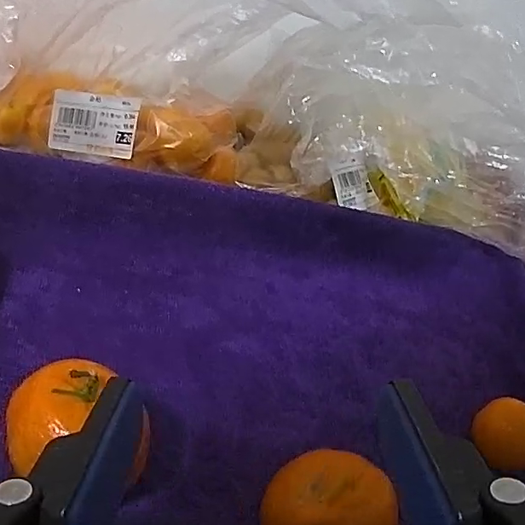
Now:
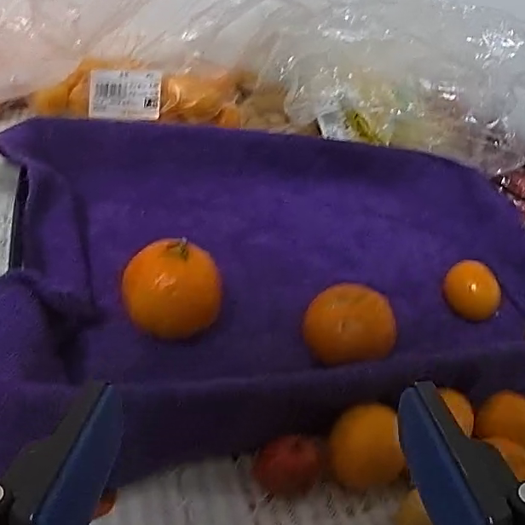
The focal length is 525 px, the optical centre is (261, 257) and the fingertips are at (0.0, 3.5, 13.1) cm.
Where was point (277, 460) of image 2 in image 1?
out of view
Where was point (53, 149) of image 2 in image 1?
out of view
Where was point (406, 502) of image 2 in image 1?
out of view
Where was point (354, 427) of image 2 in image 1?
out of view
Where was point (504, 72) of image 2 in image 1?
out of view
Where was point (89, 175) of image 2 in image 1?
[18, 230]
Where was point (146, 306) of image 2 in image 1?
[27, 461]
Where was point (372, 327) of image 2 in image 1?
out of view
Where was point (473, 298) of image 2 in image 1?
[508, 443]
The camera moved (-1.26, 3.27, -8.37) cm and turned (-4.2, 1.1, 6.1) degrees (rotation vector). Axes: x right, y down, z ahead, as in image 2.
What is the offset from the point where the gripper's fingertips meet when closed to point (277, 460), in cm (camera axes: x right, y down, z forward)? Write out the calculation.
Match in image 1: out of view, so can't triangulate
Depth ≈ 18.1 cm
Right of the camera ≈ 0.6 cm
Down from the camera ≈ 7.4 cm
Offset = (right, down, depth) - fingertips = (0.6, 7.4, 18.1) - (0.0, 3.5, 13.1) = (0.6, 3.9, 5.0) cm
If I closed now, would that point be between the fingertips? no
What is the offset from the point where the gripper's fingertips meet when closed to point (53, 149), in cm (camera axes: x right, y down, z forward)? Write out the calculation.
Match in image 1: out of view, so can't triangulate
Depth ≈ 29.1 cm
Right of the camera ≈ -12.4 cm
Down from the camera ≈ -6.4 cm
Offset = (right, down, depth) - fingertips = (-12.4, -6.4, 29.1) - (0.0, 3.5, 13.1) = (-12.4, -9.9, 16.0) cm
If I closed now, would that point be between the fingertips? no
